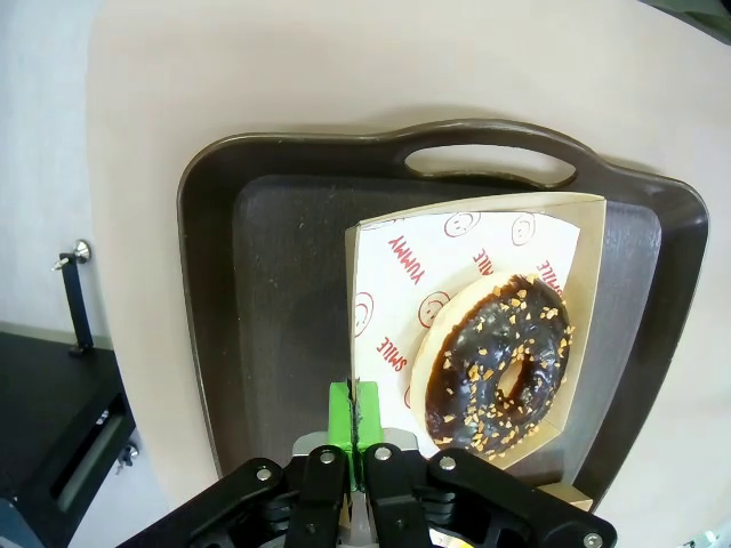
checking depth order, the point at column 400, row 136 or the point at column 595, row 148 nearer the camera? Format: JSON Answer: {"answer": "point at column 400, row 136"}
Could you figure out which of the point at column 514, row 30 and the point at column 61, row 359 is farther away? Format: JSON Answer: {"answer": "point at column 61, row 359"}
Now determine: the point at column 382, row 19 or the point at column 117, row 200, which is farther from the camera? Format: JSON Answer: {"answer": "point at column 117, row 200"}
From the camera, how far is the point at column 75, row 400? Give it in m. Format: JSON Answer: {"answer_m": 0.879}
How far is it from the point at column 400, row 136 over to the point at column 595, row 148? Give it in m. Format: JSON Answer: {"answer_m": 0.116}
